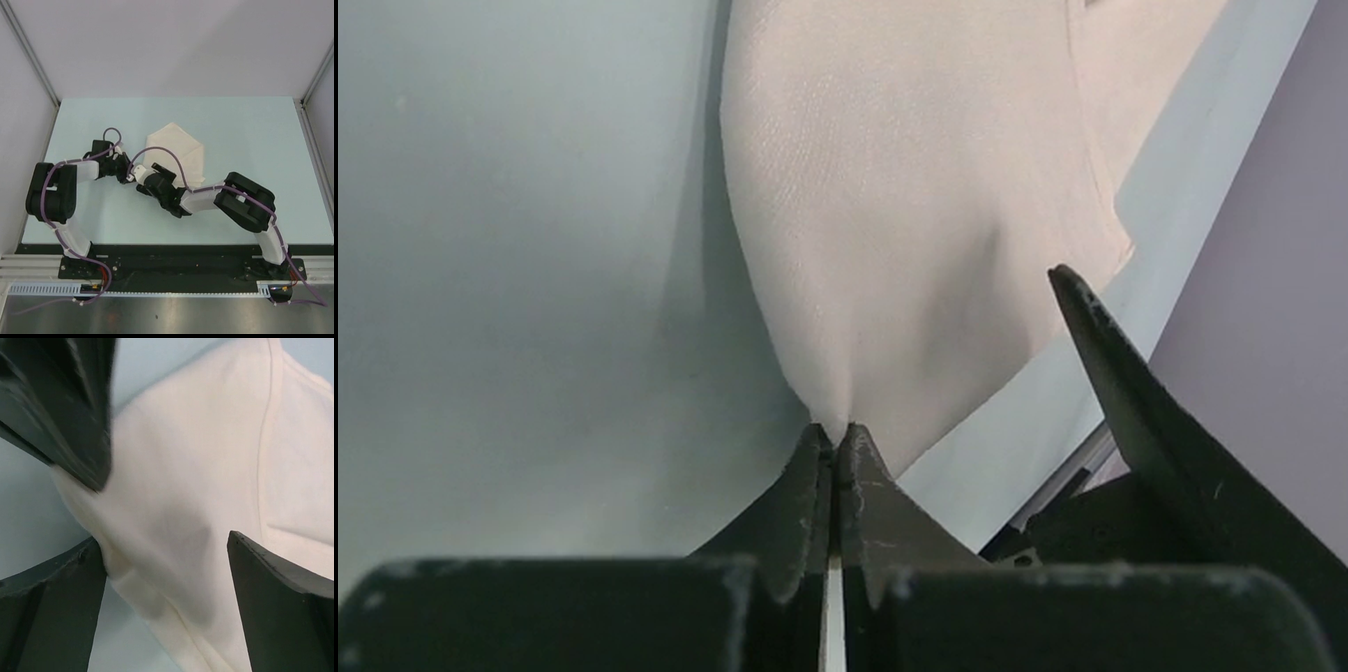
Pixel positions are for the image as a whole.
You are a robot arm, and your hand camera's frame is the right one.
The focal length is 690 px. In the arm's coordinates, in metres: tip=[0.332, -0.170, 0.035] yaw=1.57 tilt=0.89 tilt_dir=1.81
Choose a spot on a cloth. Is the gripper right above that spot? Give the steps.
Cloth: pixel (910, 195)
Where the gripper would land: (745, 384)
Offset right in the picture ≈ 0.057 m
Offset up in the picture ≈ 0.028 m
Picture right, in the arm's axes = (cos(yaw), sin(yaw)) = (cos(1.57), sin(1.57)) = (0.001, 1.000)
Picture up, in the arm's axes = (-sin(yaw), cos(yaw)) = (-1.000, 0.001)
Move = offset right × picture right + offset up × picture up = 0.057 × (0.001, 1.000) + 0.028 × (-1.000, 0.001) = (-0.028, 0.057) m
New position = tip + move = (0.332, -0.170) + (-0.028, 0.057) = (0.304, -0.113) m
Length of the move = √((-0.028)² + 0.057²) = 0.064 m
Lined up (within 0.02 m)? 0.064 ≥ 0.02, so no
